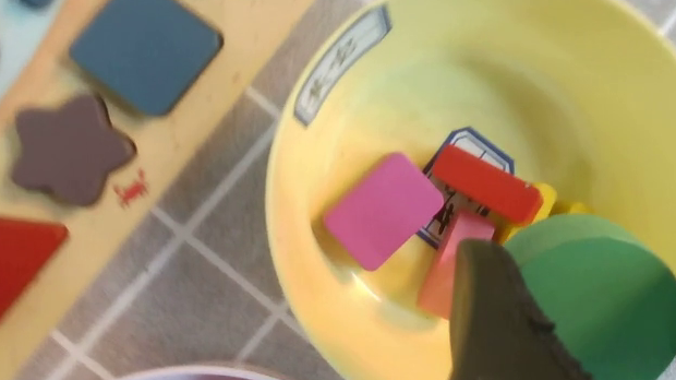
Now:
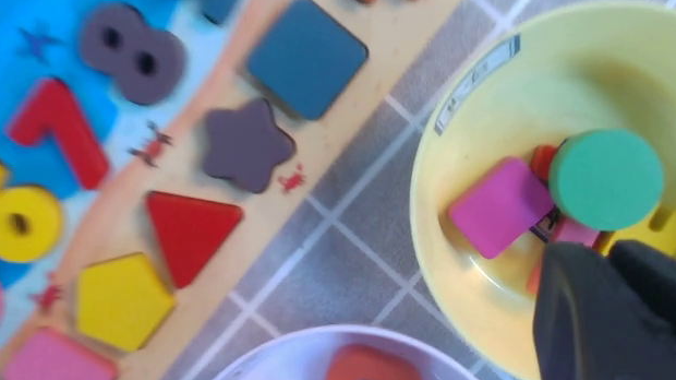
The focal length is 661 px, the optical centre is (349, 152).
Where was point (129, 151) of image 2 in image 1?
out of view
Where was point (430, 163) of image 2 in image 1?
[294, 156]
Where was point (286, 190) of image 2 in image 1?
[124, 202]
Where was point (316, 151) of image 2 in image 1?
[163, 153]
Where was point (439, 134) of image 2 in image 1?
[305, 125]
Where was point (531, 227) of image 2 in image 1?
[419, 231]
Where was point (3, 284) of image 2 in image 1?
out of view
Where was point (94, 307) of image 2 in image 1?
out of view
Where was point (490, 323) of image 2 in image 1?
[371, 346]
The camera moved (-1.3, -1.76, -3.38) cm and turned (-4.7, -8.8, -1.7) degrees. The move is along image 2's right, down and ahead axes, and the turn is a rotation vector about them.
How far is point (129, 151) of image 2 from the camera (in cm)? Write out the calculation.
In image 1: out of view, so can't triangulate
Estimated depth ≈ 25.3 cm
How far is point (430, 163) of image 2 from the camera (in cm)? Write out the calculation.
In image 1: (294, 156)
Lens distortion: small
Corrected for the turn = (294, 156) rotated by (4.7, 8.8, 1.7) degrees = (396, 101)
Shift in y = 101 - 163 = -62 px
Pixels from centre = 101 - 152 = -51 px
Depth = (focal length × move down - pixels from centre × move ahead) / shift = (661 × (-1.76) - (-51) × (-3.38)) / (-62) = (-1163.36 - 172.38) / (-62) = -1335.74 / (-62) = 21.5 cm
